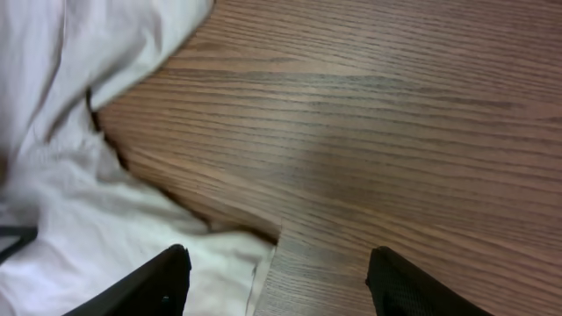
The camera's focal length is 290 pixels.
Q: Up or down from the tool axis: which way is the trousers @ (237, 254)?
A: Down.
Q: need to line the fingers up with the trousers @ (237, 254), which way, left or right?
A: Left.
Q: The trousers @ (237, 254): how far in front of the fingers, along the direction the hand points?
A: 16 centimeters.
